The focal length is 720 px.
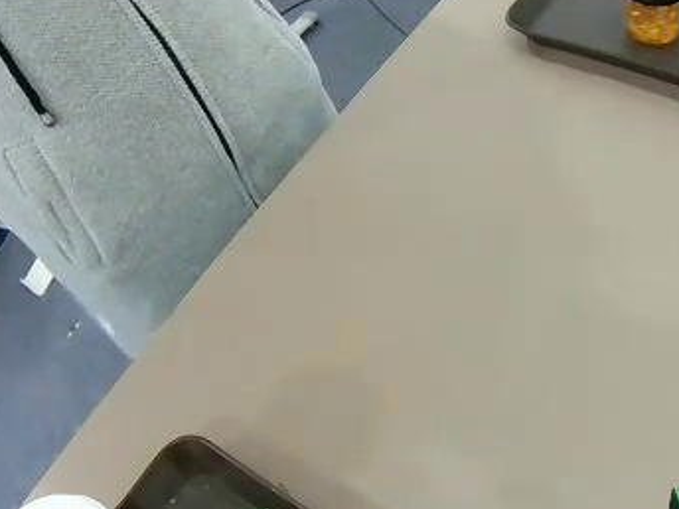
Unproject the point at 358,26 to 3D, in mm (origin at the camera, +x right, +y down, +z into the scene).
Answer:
(61, -793, 2407)

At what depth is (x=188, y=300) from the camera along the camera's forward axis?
2.033 ft

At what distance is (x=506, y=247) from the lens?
0.564 meters

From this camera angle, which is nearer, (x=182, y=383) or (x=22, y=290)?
(x=182, y=383)

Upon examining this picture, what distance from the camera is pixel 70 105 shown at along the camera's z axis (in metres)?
0.543

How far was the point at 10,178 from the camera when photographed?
566 mm

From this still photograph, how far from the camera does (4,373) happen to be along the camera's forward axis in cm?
186.2

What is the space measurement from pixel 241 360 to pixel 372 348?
0.108 metres

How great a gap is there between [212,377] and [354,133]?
0.889 ft

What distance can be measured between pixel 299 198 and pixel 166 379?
20.2 centimetres

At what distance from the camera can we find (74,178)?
579mm

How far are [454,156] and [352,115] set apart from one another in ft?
0.401

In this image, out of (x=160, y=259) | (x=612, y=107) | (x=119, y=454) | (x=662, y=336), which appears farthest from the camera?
(x=160, y=259)

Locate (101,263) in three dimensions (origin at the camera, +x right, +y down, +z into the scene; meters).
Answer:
(-0.225, 0.007, 0.653)

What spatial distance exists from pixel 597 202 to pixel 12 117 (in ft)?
1.571

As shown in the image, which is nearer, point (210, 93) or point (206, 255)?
point (210, 93)

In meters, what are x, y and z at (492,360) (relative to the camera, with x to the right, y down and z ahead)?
(0.112, 0.077, 0.512)

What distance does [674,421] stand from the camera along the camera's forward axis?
0.445 meters

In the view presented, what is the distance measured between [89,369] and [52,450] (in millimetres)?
236

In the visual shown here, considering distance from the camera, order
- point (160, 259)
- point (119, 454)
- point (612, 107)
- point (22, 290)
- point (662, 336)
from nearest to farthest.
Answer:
point (662, 336) < point (119, 454) < point (612, 107) < point (160, 259) < point (22, 290)

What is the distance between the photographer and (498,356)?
0.512 meters

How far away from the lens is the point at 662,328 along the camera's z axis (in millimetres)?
486

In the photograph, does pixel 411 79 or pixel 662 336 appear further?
pixel 411 79
